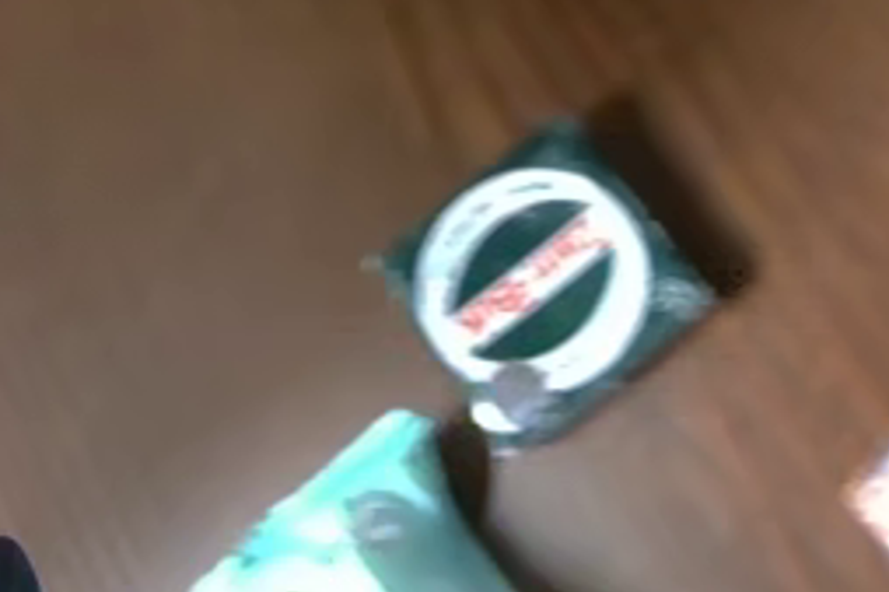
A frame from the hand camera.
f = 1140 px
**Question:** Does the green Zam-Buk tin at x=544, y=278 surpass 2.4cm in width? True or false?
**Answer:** true

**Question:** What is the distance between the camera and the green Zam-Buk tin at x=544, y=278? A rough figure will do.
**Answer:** The camera is 28cm from the green Zam-Buk tin at x=544, y=278.

